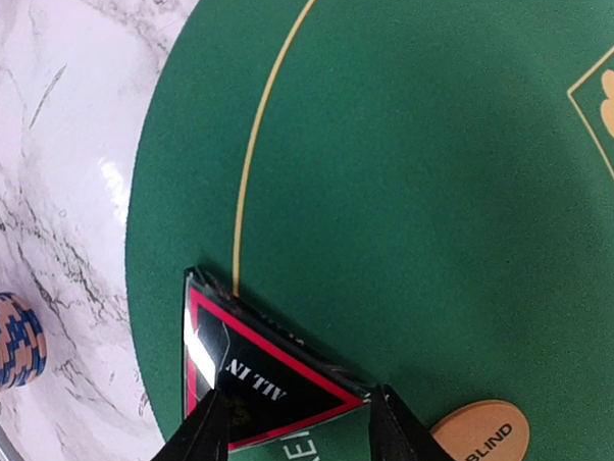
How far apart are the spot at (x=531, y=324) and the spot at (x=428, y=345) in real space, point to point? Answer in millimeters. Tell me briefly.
The distance is about 40 mm.
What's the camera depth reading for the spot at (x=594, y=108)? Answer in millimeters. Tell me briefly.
The camera is 102 mm from the spot at (x=594, y=108).
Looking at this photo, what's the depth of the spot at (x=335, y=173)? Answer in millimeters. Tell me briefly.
103 mm from the camera.
